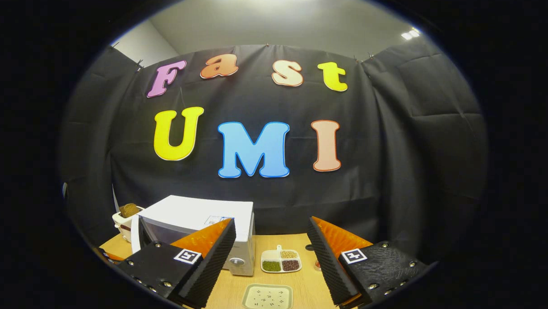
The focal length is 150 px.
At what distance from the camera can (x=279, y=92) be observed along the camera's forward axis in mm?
684

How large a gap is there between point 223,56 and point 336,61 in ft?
2.52

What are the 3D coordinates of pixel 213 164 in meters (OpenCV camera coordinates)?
(-0.282, 0.048, 0.625)

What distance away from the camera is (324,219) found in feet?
2.14

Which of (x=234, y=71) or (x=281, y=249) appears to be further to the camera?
(x=234, y=71)

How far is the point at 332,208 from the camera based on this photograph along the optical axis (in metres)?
0.66

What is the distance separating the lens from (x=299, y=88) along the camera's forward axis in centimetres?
69.9

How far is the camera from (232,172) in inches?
24.92

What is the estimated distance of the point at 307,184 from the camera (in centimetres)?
66.4

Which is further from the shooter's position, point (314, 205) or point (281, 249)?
point (314, 205)

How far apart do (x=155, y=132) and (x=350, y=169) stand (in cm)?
108.1

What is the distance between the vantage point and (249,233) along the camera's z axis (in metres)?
0.34

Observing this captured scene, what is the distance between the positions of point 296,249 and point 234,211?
34.7 centimetres

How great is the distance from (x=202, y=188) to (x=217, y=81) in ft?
2.09

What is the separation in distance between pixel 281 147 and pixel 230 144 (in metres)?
0.23

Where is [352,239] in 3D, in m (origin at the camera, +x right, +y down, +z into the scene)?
(0.066, 0.079, 0.087)

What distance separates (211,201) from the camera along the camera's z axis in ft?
1.75

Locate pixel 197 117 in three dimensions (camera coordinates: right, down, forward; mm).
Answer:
(-375, -212, 622)

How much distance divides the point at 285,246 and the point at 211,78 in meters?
1.04

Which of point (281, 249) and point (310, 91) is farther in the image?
point (310, 91)

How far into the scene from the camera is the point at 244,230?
1.104 feet
